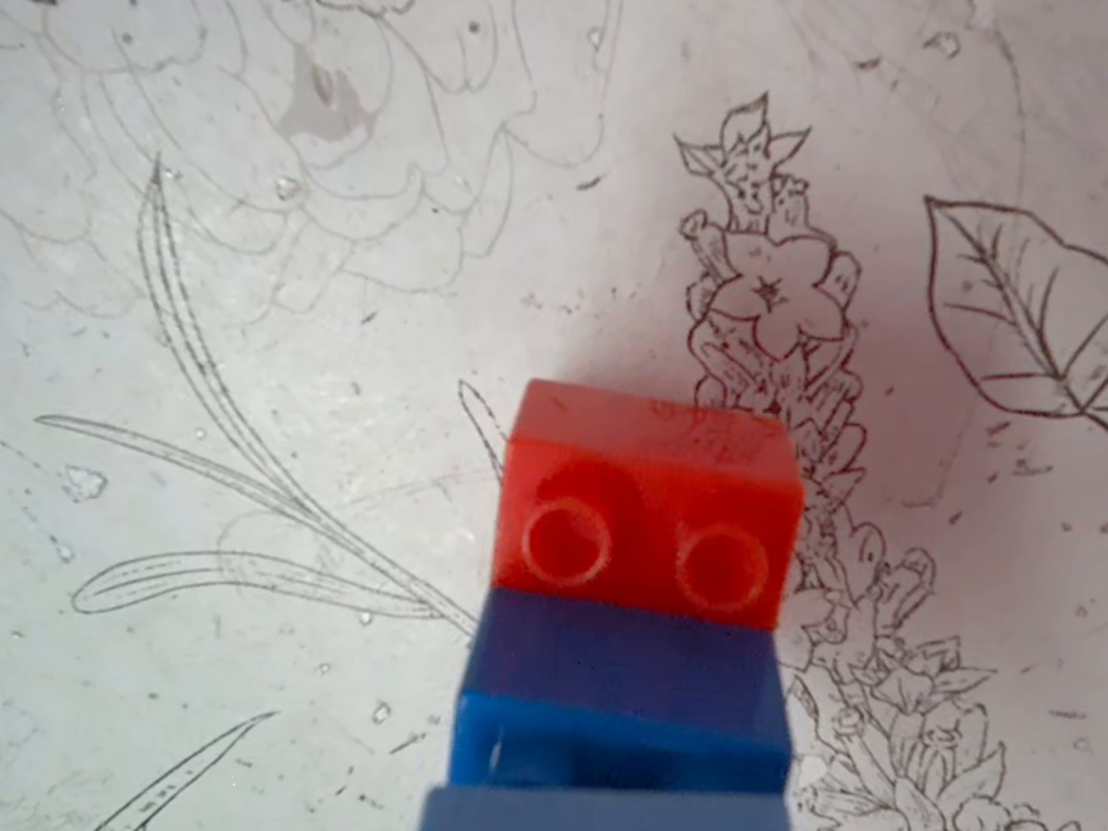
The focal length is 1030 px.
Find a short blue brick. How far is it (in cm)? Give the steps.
Position in the image: (605, 696)
Edge pixels: (462, 687), (782, 697)
Apparent span = sqrt((782 - 462)^2 + (697 - 687)^2) = 320 px
Real span: about 3.1 cm
Distance = focal length * real span / apparent span = 1030 * 3.1 / 320 = 10.0 cm
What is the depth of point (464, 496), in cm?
17.2
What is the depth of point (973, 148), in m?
0.15
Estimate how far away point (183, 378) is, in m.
0.17
